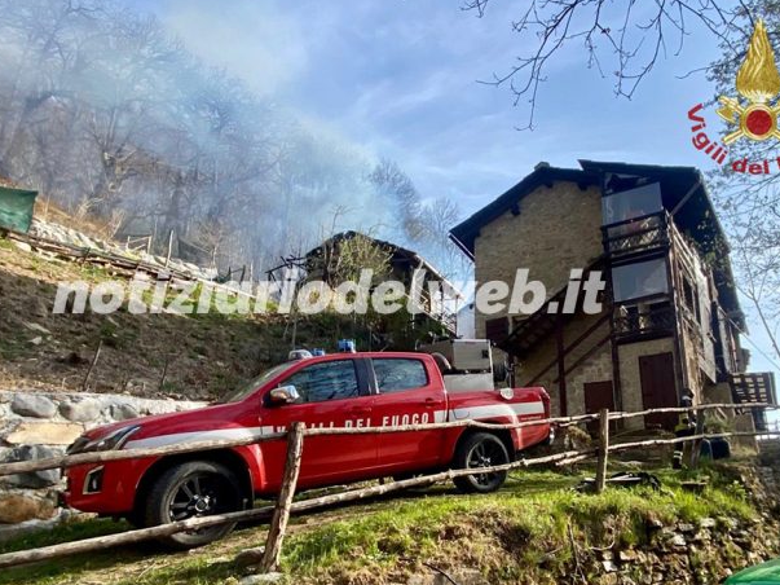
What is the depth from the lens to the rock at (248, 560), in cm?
395.3
